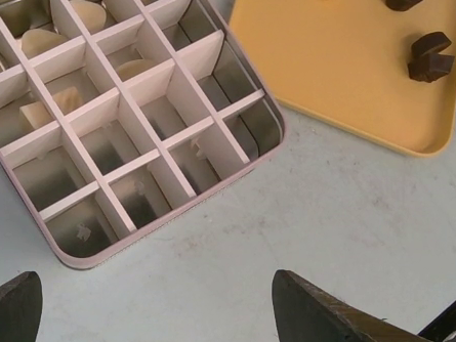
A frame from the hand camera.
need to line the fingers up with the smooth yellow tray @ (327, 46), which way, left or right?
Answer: right
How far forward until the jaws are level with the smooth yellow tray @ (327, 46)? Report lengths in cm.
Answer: 29.4
